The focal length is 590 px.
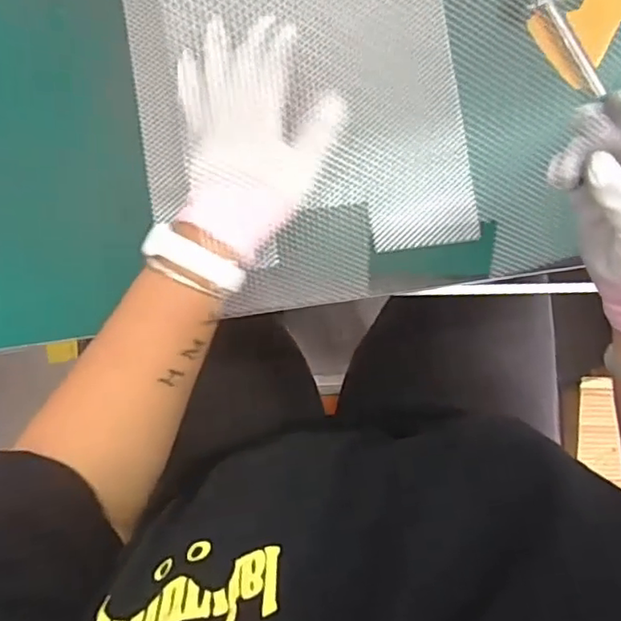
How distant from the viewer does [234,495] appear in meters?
0.315

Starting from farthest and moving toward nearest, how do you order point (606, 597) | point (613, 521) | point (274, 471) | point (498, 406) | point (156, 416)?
point (498, 406) > point (156, 416) > point (274, 471) > point (613, 521) > point (606, 597)

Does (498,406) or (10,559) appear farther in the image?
(498,406)

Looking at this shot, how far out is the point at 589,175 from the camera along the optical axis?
32.1 cm

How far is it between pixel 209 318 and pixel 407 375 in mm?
304

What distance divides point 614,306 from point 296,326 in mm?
841

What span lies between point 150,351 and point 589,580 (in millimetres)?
268

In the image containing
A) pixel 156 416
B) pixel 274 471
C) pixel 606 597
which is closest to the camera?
pixel 606 597

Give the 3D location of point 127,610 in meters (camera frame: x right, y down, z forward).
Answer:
(-0.074, 0.124, 0.257)

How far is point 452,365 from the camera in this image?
63.0 centimetres

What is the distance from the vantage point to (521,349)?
2.080 ft

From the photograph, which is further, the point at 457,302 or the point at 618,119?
the point at 457,302

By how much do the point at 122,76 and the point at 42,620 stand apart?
1.412 feet

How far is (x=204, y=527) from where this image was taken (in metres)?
0.292

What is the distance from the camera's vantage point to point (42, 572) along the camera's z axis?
29.6cm

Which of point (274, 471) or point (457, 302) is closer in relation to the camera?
point (274, 471)

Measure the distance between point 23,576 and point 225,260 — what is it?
7.96 inches

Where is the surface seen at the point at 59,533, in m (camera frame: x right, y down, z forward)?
(-0.124, 0.112, 0.315)

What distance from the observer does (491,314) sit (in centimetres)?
63.1

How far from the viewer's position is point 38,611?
0.280m

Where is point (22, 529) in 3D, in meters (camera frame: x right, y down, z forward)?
(-0.140, 0.108, 0.311)

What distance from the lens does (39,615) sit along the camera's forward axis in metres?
0.278

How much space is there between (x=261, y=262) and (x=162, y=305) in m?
0.072
